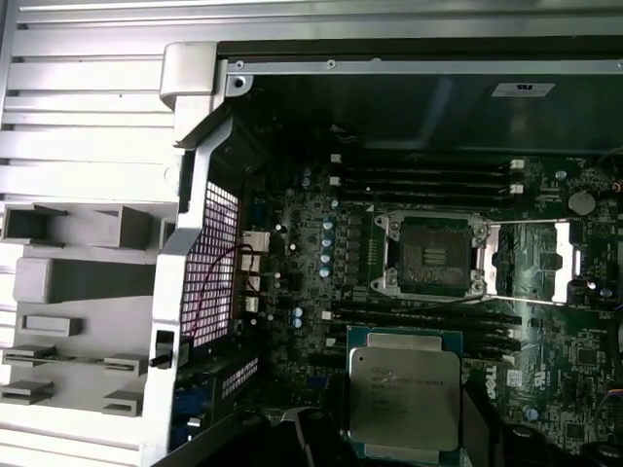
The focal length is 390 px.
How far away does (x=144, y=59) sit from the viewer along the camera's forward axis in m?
0.390

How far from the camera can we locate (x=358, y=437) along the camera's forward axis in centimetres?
13.4

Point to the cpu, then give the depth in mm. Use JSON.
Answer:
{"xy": [404, 392], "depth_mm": 135}

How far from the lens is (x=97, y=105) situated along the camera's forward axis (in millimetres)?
396

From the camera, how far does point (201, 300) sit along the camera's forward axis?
9.19 inches

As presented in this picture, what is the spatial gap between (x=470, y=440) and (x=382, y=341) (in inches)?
1.69

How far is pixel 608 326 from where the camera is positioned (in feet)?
0.941

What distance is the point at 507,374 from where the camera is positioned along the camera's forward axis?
0.969 ft

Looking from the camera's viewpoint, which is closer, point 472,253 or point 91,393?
point 472,253

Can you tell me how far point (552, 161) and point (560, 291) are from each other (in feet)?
0.364

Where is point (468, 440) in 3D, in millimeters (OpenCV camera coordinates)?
(50, 63, 122)

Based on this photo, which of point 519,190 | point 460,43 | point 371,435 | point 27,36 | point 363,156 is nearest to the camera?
point 371,435

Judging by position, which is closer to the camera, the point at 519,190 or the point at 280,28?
the point at 519,190

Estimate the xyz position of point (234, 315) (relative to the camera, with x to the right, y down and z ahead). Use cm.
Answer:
(-6.0, 5.9, 30.5)

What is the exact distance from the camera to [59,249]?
379 millimetres

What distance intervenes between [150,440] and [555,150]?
1.098 feet

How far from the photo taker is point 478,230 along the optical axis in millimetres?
305

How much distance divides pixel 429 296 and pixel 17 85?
1.569 ft

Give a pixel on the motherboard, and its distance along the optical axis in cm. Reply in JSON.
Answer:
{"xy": [321, 282], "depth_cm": 32.6}
